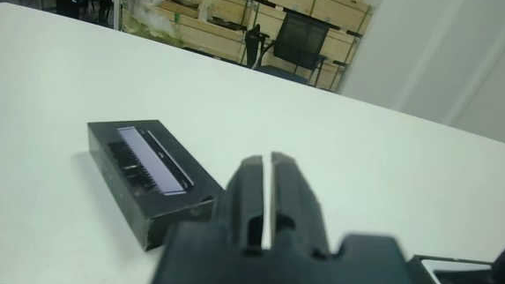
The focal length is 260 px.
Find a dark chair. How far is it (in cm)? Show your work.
Pixel: (300, 42)
Edge pixels: (246, 34), (321, 54)
Size in the image = sqrt((321 - 246)**2 + (54 - 34)**2) = 78 px
Real size ~ 67.9 cm
Depth = focal length * real size / size in the image = 260 * 67.9 / 78 = 226.3 cm
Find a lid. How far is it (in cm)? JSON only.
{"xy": [151, 167], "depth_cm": 16.8}
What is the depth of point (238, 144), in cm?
28.6
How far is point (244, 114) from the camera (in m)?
0.365
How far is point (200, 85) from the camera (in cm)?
40.8
